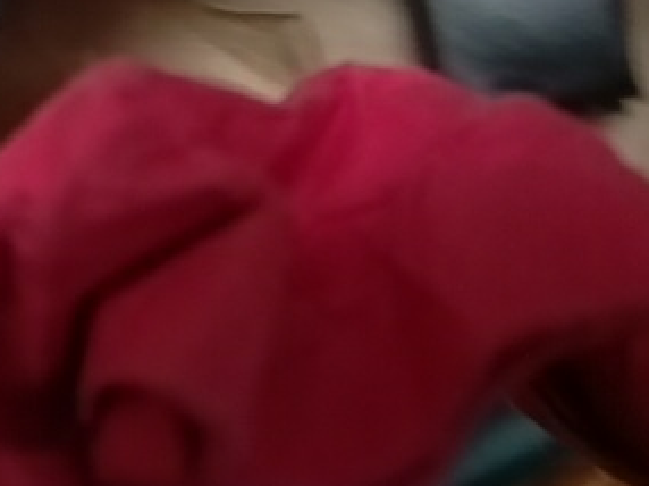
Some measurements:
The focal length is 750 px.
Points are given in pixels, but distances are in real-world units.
what is distance between point [507, 26] and point [32, 17]
Roughly is fine. Answer in a sentence.
=> That's roughly 12 cm.
What's the camera's distance to point [350, 1]? Roughly is fine. Answer in a sentence.
=> I'd estimate 19 cm.
Estimate the camera's range to point [507, 26]. Roughly is fine. Tell me briefly.
=> Depth: 18 cm.
